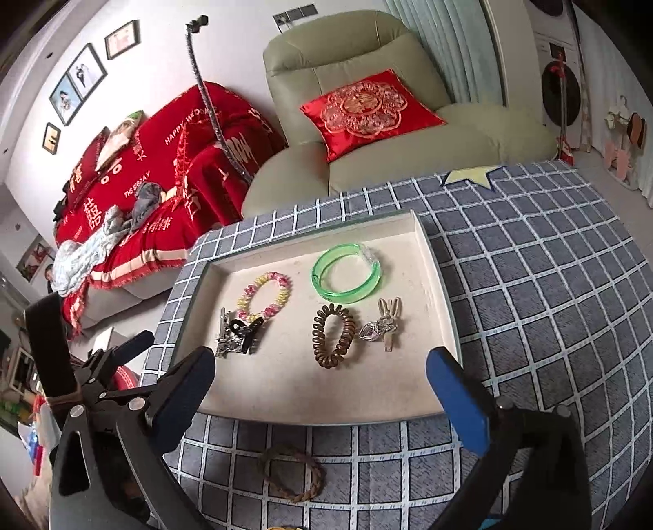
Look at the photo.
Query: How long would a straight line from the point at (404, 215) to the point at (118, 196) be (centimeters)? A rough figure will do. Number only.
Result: 190
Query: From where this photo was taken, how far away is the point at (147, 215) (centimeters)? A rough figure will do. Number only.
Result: 113
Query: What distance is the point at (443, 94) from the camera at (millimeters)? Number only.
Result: 798
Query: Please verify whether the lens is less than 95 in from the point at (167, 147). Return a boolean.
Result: True
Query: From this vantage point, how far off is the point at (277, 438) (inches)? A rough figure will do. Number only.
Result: 7
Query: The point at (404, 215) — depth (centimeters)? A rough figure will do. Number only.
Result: 26
